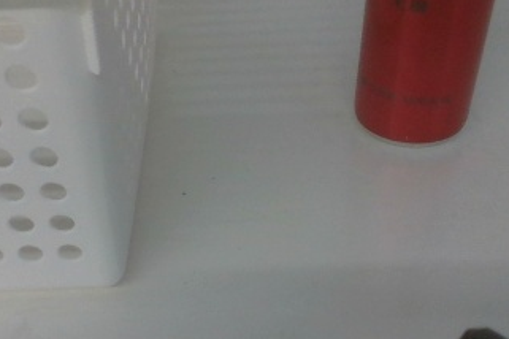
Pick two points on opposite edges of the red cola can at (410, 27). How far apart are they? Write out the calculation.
True span ~ 5.3 cm
Endpoints: (363, 22), (486, 35)
Span in the image = sqrt((486 - 363)**2 + (35 - 22)**2) = 124 px
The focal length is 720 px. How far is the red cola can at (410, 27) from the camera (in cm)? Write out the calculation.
Depth = focal length * true span / span in the image = 720 * 5.3 / 124 = 30.8 cm
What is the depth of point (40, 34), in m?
0.210
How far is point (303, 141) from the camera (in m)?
0.372
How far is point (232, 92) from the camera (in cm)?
41.2
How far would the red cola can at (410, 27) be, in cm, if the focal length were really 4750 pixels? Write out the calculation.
Depth = focal length * true span / span in the image = 4750 * 5.3 / 124 = 203.0 cm
